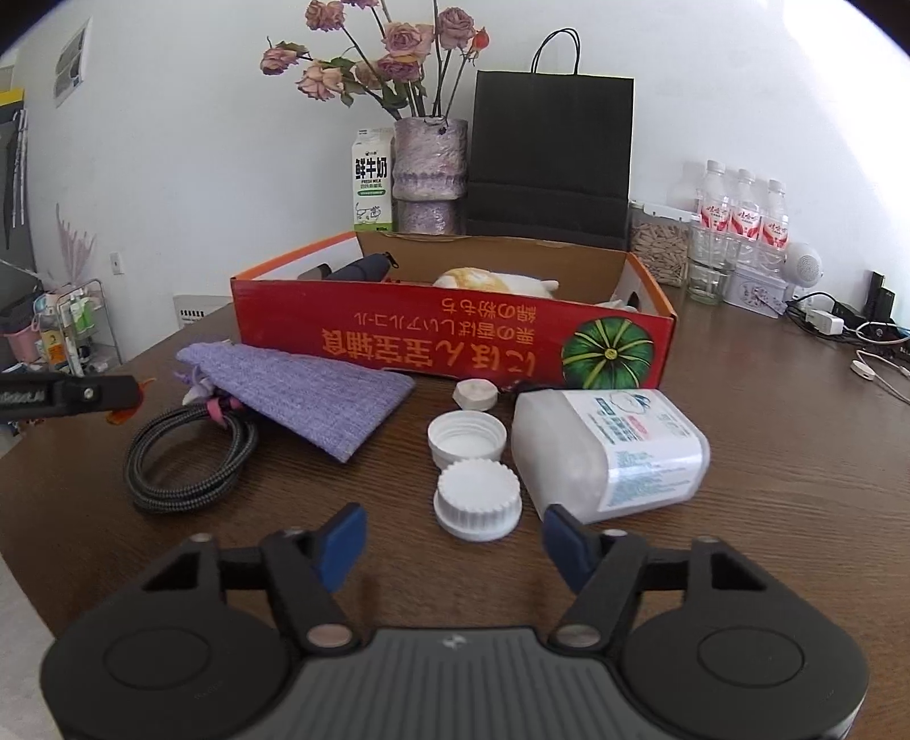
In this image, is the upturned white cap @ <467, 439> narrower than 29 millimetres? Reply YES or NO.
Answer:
NO
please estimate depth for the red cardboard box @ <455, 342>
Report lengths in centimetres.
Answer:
27.2 centimetres
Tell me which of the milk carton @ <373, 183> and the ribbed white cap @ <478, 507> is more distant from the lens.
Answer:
the milk carton
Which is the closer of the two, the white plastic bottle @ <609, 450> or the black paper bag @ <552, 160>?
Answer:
the white plastic bottle
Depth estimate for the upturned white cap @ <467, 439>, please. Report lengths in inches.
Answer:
8.6 inches
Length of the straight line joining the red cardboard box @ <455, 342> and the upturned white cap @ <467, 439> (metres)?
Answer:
0.080 metres
